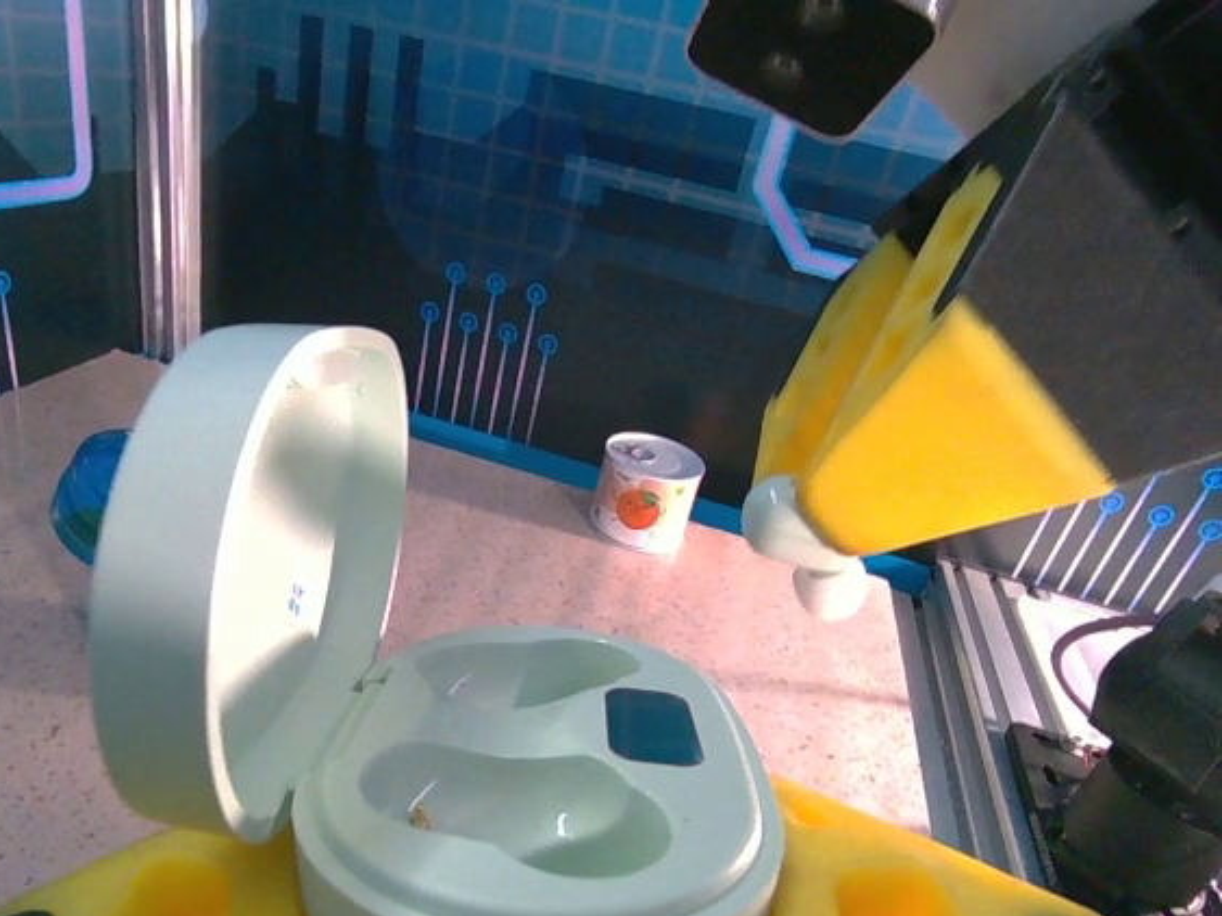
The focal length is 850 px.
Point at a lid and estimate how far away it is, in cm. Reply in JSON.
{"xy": [278, 563], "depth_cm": 8.0}
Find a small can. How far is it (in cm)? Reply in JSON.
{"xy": [650, 476], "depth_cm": 60.1}
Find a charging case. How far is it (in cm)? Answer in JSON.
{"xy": [535, 812], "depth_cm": 6.9}
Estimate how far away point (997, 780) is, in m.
0.483
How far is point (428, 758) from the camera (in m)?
0.073
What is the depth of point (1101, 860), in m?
0.406
